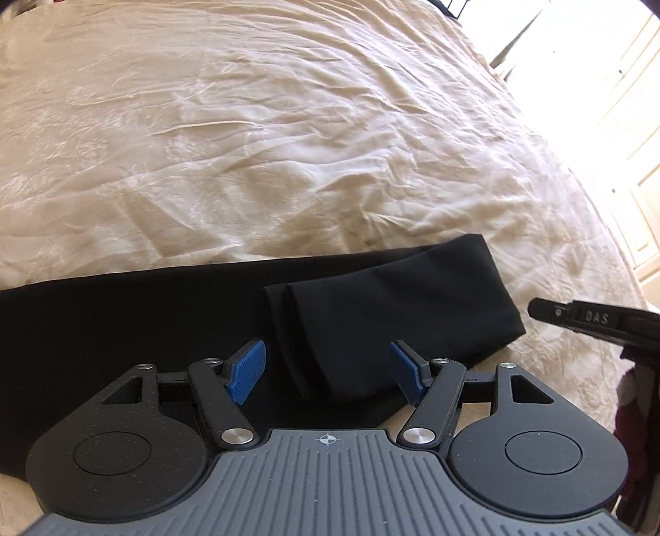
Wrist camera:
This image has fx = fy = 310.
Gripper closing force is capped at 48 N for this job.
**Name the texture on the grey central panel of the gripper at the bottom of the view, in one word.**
Ridged

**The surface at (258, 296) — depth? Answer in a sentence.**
Judging by eye, the surface at (258, 296) is 21.9 cm from the camera.

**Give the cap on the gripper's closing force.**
48 N

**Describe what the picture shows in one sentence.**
A gripper with blue-tipped jaws is held over a partly folded black cloth on a cream bedspread, with another dark device at the right edge.

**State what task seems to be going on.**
Folding a black cloth

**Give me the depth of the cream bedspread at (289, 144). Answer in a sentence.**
The range from the camera to the cream bedspread at (289, 144) is 30.4 cm.

